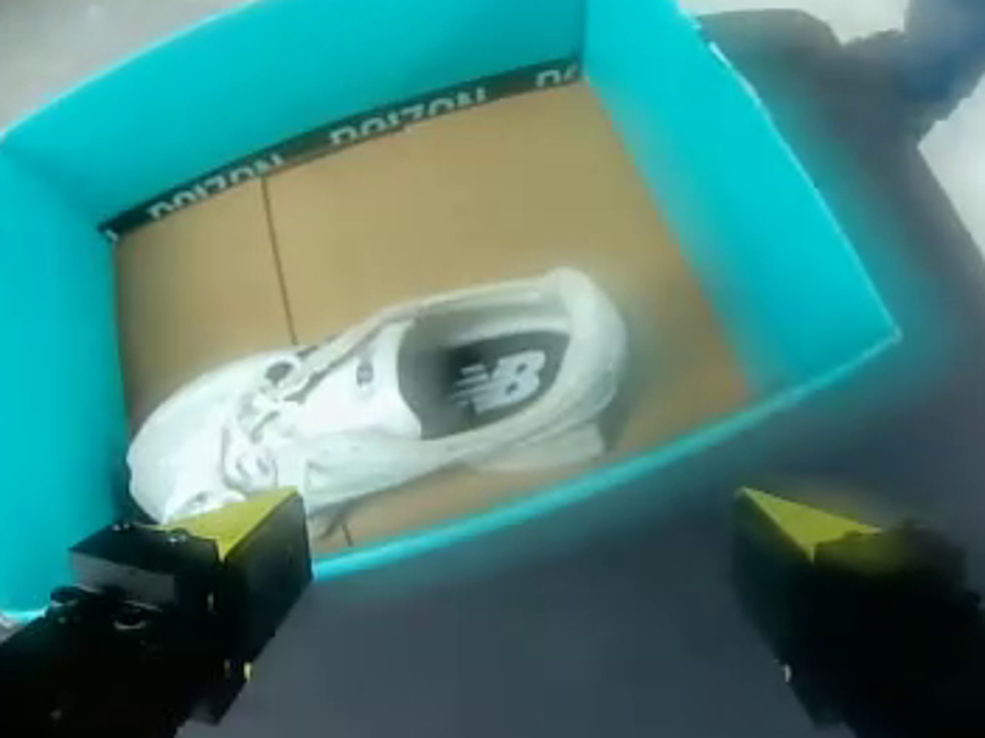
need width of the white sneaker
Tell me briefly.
Roughly 7.1 cm.
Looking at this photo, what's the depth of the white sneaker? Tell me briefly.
The depth is 29.5 cm.
